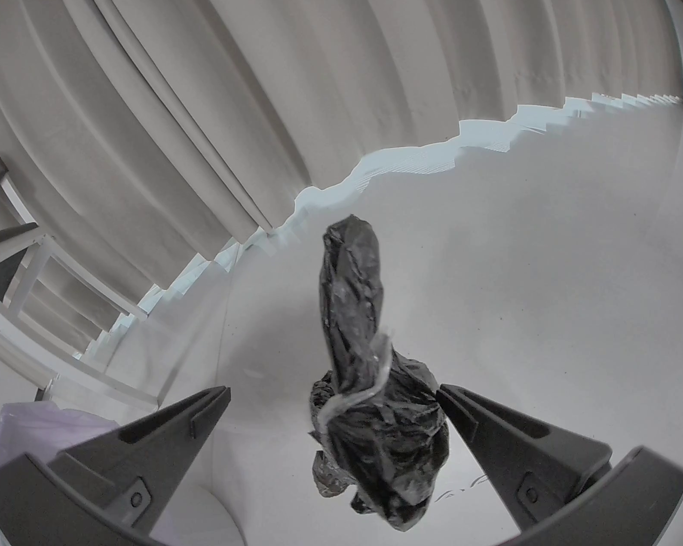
how far away is point x=212, y=110 from point x=424, y=225
In centimetres, please. Answer in JSON.
=> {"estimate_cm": 39.6}
If you measured from the camera, how much farther would point x=264, y=87 be than point x=468, y=253 (centimetres)? Answer in JSON.
=> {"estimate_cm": 5.1}
depth check: point x=207, y=242 beyond point x=424, y=225? Answer in JSON.
=> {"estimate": true}
Find the depth of point x=212, y=110. In centimetres, please. Answer in JSON.
=> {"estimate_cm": 28.4}
Which of point x=272, y=180 and point x=479, y=194 is at the front, depth-wise? Answer in JSON.
=> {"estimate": "point x=479, y=194"}
Roughly how far is point x=207, y=242 from point x=264, y=87 in the actual scene (centimetres)? Answer in JSON.
=> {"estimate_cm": 36.0}
Let me check the distance from point x=479, y=194 to point x=272, y=180. In centimetres, please. Answer in JSON.
=> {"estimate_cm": 37.5}
